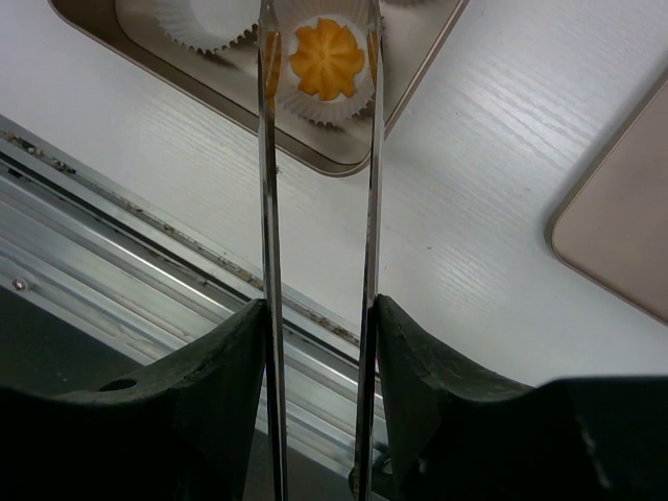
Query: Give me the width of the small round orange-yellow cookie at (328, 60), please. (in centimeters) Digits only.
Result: 4.0
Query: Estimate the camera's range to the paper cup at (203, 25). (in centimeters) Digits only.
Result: 23.7
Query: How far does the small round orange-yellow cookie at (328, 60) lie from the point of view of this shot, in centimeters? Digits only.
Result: 23.4
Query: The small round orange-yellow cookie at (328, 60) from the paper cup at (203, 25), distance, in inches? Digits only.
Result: 3.0
